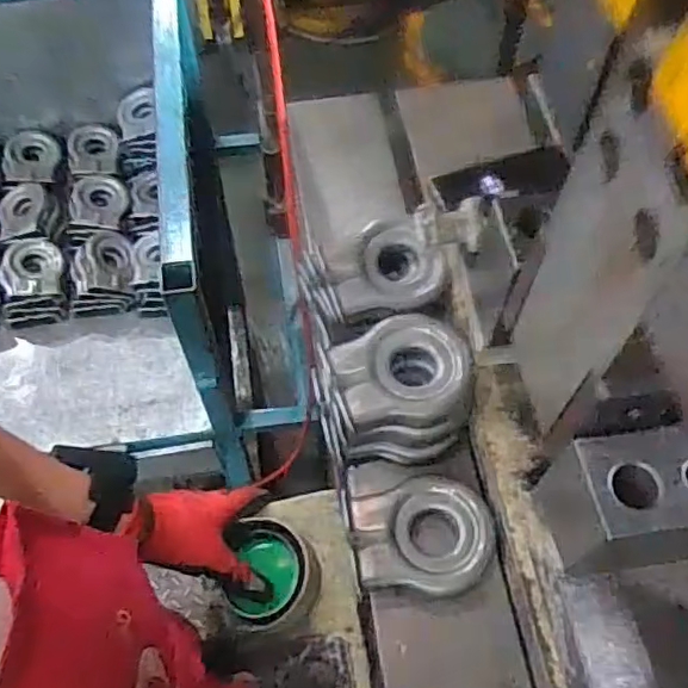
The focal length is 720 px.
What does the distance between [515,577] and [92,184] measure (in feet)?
3.231

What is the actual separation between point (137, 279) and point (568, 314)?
0.761 meters

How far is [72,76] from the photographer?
1216 millimetres

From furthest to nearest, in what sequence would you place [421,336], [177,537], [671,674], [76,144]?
[76,144]
[421,336]
[177,537]
[671,674]

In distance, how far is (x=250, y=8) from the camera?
94.1cm

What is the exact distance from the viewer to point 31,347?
114.2cm

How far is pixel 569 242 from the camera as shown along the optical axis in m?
0.591

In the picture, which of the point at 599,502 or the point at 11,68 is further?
the point at 11,68

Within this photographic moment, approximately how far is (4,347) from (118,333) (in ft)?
0.580

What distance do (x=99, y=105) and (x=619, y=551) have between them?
115.7cm

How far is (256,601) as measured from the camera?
23.19 inches

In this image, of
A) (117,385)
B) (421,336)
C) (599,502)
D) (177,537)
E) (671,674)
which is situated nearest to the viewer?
(599,502)

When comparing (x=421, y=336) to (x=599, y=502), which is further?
(x=421, y=336)

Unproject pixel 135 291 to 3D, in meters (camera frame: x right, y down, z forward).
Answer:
(-0.337, -0.084, 1.150)

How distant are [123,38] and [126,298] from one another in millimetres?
416

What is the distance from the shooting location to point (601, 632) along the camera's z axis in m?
0.462

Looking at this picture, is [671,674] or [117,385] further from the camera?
[117,385]

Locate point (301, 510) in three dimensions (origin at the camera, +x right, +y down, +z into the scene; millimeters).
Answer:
(-39, 150, 643)

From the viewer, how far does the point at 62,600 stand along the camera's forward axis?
0.276m

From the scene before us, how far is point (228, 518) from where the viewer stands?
601mm

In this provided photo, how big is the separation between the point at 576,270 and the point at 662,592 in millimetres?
259

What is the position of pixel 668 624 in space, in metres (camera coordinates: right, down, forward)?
(0.208, 0.180, 0.465)

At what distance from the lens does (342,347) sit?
627 millimetres
